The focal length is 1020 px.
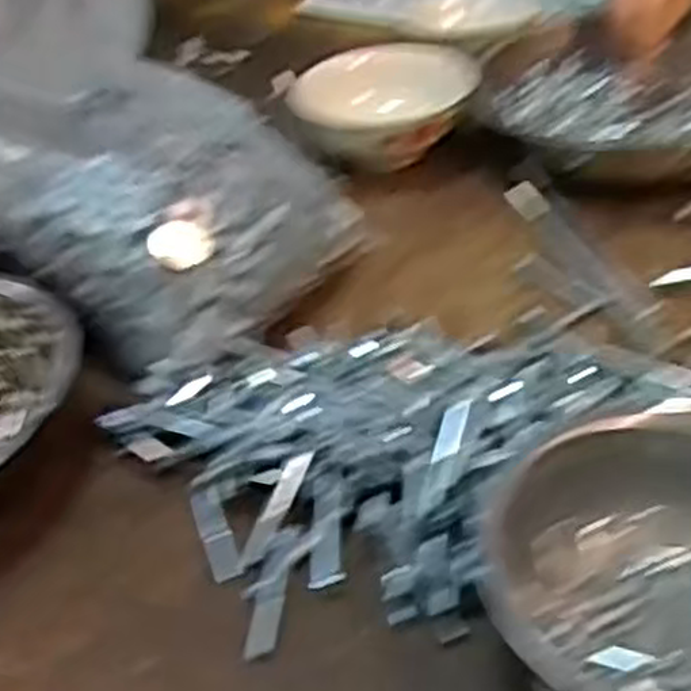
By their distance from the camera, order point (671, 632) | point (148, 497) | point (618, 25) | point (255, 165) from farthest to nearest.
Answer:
1. point (618, 25)
2. point (255, 165)
3. point (148, 497)
4. point (671, 632)

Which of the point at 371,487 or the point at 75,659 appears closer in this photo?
the point at 75,659

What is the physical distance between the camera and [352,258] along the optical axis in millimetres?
774

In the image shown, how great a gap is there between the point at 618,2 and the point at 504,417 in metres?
0.513

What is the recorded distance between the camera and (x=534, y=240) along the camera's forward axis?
778mm

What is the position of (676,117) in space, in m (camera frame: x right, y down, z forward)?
(0.284, -0.195, 0.904)

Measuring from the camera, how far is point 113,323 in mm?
619

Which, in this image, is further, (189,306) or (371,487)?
(189,306)

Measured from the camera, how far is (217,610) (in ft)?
1.648

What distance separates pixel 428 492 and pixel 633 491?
100 millimetres

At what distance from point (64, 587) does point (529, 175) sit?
1.646ft

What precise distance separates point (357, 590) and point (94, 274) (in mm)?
262

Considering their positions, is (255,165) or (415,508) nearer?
(415,508)

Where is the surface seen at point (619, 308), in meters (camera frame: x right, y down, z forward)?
(0.183, -0.024, 0.694)

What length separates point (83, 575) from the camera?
537mm

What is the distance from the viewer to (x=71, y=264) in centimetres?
63.5

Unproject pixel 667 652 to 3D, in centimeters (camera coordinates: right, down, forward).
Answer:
(14.3, 13.7, 45.2)

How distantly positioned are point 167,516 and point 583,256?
36.0cm

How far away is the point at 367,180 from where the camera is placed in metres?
0.851

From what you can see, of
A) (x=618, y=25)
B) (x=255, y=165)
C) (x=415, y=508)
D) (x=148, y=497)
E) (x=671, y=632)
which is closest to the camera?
(x=671, y=632)

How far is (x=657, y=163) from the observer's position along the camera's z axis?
80.1 cm

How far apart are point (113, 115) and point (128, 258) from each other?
0.108m

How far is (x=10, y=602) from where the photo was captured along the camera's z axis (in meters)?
0.527
